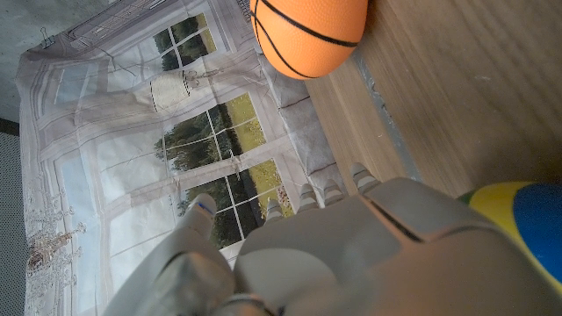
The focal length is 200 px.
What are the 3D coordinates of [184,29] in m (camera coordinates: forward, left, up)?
(0.658, 0.310, 0.415)

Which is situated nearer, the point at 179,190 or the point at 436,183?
the point at 436,183

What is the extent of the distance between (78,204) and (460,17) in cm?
74.0

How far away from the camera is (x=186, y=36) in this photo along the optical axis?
0.65m

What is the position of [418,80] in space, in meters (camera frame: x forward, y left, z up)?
(0.167, -0.121, 0.065)

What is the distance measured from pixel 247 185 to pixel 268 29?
1.135 feet

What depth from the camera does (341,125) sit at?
37.5 cm

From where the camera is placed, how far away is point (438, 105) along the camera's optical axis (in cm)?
15.6

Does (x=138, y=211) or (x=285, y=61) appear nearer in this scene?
(x=285, y=61)

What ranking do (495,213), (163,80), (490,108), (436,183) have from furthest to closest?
1. (163,80)
2. (436,183)
3. (490,108)
4. (495,213)

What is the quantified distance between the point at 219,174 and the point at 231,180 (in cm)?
3.4

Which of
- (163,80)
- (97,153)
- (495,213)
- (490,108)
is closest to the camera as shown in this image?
(495,213)

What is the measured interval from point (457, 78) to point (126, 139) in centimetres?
64.5

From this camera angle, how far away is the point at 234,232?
0.43m

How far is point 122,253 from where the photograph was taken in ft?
1.40

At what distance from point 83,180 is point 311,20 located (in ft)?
2.09

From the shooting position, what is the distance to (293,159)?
1.628 feet

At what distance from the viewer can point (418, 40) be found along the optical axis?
0.507ft

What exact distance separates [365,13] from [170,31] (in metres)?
0.71

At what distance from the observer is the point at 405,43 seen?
0.550 ft

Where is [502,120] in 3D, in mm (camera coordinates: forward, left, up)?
(117, -135, 23)

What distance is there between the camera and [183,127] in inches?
21.36
